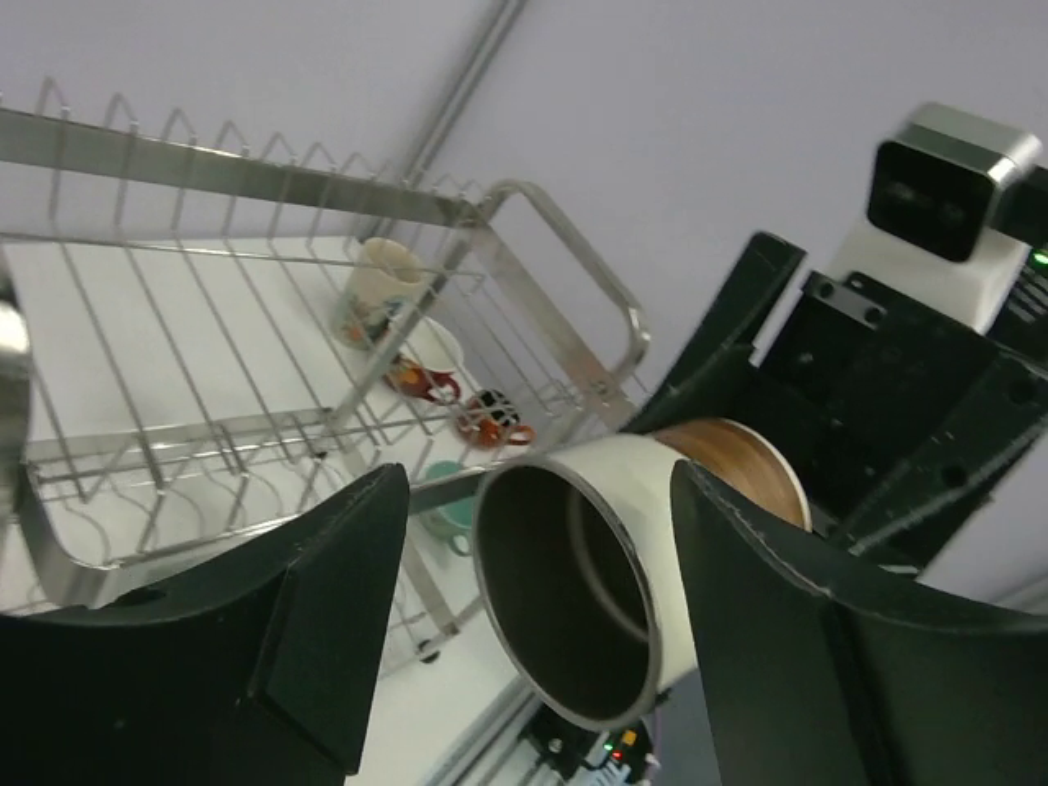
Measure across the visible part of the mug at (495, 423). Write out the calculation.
Actual span ≈ 8.4 cm
Edges: (471, 443), (515, 408)
Span in the image = √((515 − 471)² + (443 − 408)²) = 56 px
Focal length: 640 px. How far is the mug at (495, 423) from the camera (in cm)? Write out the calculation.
Depth = focal length × actual span ÷ span in the image = 640 × 8.4 ÷ 56 = 96.0 cm
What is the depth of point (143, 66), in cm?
64.8
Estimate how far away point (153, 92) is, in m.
0.677
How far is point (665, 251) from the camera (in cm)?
87.9
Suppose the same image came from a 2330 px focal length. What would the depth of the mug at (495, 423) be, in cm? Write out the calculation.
Depth = focal length × actual span ÷ span in the image = 2330 × 8.4 ÷ 56 = 349.5 cm
